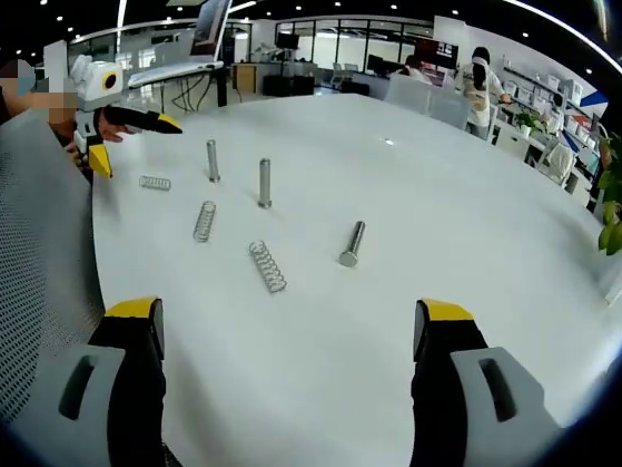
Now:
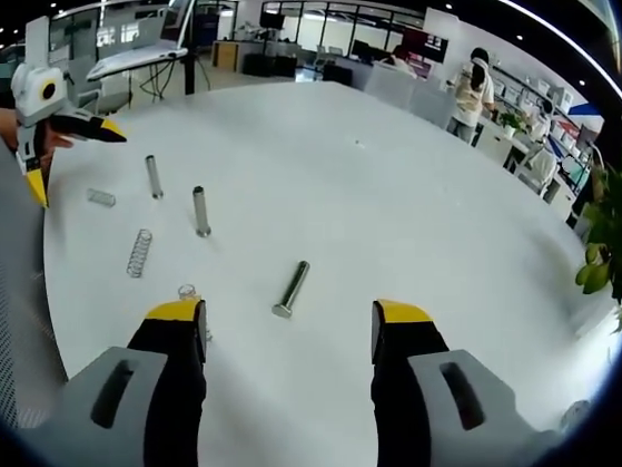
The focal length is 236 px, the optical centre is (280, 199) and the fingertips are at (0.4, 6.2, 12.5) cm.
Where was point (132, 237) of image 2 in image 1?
[195, 211]
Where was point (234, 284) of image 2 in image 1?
[300, 241]
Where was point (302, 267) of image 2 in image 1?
[359, 225]
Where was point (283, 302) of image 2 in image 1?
[349, 249]
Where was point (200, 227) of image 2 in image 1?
[262, 200]
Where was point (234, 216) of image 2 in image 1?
[290, 192]
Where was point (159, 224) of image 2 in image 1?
[220, 200]
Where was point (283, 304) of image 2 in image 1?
[350, 251]
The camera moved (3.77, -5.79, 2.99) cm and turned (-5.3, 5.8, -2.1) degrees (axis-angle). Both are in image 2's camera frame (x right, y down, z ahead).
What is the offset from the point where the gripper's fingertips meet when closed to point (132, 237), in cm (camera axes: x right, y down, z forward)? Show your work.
In image 1: (195, 211)
Lens distortion: too large to triangulate
Estimated depth ≈ 22.4 cm
Right of the camera ≈ -16.6 cm
Down from the camera ≈ 4.3 cm
Offset = (right, down, depth) − fingertips = (-16.6, 4.3, 22.4) − (0.4, 6.2, 12.5) = (-17.0, -1.9, 9.9) cm
Between the fingers? no
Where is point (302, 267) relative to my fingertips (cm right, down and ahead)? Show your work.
In image 1: (359, 225)
Lens distortion: small
Corrected for the turn = (359, 225) rotated by (5.3, -5.8, 2.1) degrees = (332, 205)
Parallax in y = 205 − 267 = -62 px
Pixels from centre = 205 − 199 = 6 px
Depth = (focal length × move down − pixels from centre × move ahead) ÷ parallax = (236 × (-5.79) − 6 × 2.99) ÷ (-62) = (-1366.44 − 17.94) ÷ (-62) = -1384.38 ÷ (-62) = 22.3 cm
Right of the camera ≈ 2.1 cm
Down from the camera ≈ 6.7 cm
Offset = (right, down, depth) − fingertips = (2.1, 6.7, 22.3) − (0.4, 6.2, 12.5) = (1.7, 0.5, 9.8) cm
Between the fingers? no
